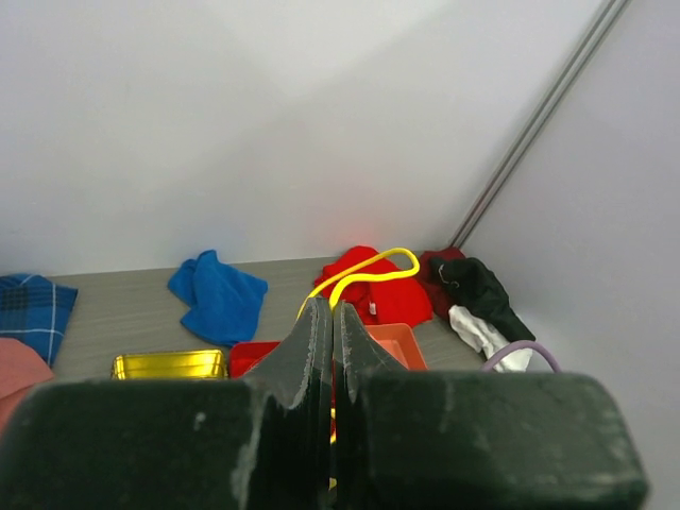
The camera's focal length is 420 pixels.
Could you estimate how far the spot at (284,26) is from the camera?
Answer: 0.604 metres.
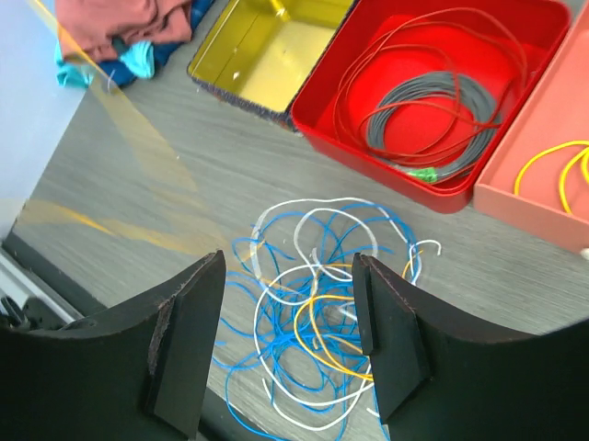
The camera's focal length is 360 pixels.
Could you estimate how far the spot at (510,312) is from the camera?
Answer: 0.291 metres.
